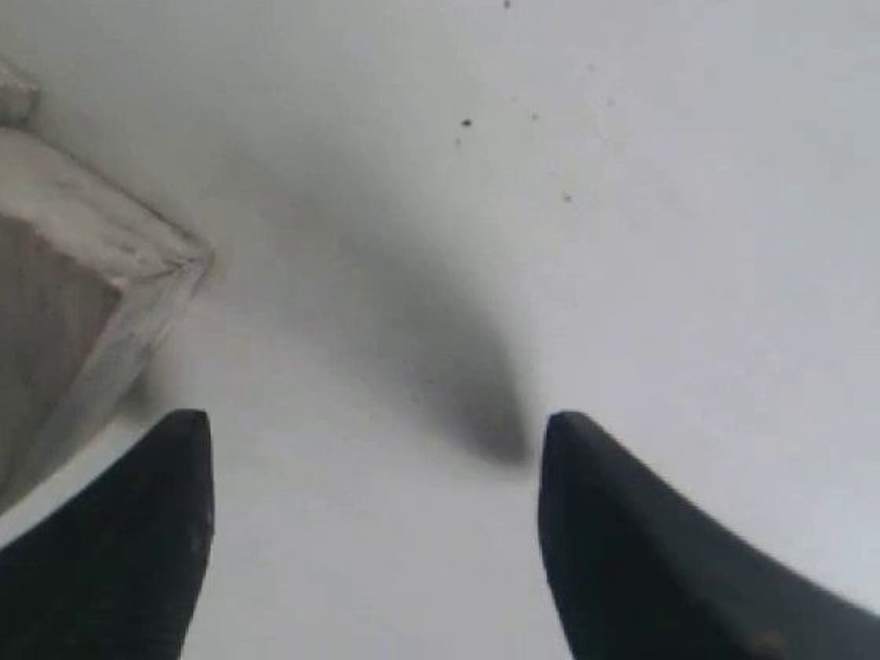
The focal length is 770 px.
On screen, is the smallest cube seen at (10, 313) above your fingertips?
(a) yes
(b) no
a
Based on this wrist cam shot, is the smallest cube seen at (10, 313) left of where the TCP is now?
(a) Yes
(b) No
a
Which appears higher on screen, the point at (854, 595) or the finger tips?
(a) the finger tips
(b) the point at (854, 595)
a
